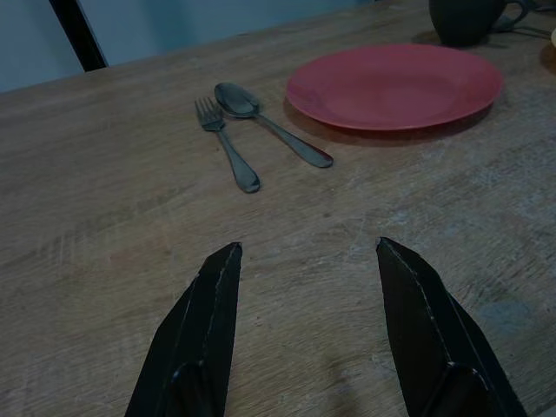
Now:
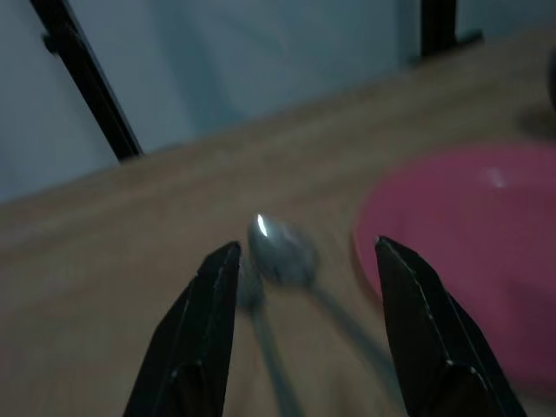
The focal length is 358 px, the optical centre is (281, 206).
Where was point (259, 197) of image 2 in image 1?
[222, 78]
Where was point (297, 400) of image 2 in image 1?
[242, 157]
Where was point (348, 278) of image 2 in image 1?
[281, 112]
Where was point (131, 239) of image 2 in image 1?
[121, 102]
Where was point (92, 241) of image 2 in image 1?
[88, 104]
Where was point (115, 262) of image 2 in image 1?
[111, 113]
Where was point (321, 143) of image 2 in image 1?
[272, 50]
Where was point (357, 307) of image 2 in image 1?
[284, 122]
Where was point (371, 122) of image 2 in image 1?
[312, 39]
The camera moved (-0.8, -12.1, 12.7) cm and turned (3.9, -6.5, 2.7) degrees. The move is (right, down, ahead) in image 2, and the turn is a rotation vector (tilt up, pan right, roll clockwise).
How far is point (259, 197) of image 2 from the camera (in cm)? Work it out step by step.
Same point in image 1: (222, 78)
Lens distortion: small
With the camera's turn undone = (222, 78) rotated by (-3.9, 6.5, -2.7) degrees = (259, 108)
Parallax in y = 108 - 197 = -89 px
Pixels from centre = 108 - 206 = -98 px
Depth = (focal length * move down - pixels from centre * move ahead) / parallax = (358 * (-12.1) - (-98) * 12.7) / (-89) = (-4331.8 - (-1244.6)) / (-89) = -3087.2 / (-89) = 34.7 cm
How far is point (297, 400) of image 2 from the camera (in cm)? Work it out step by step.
Same point in image 1: (242, 157)
Lens distortion: small
With the camera's turn undone = (242, 157) rotated by (-3.9, 6.5, -2.7) degrees = (281, 183)
Parallax in y = 183 - 400 = -217 px
Pixels from centre = 183 - 206 = -23 px
Depth = (focal length * move down - pixels from centre * move ahead) / parallax = (358 * (-12.1) - (-23) * 12.7) / (-217) = (-4331.8 - (-292.1)) / (-217) = -4039.7 / (-217) = 18.6 cm
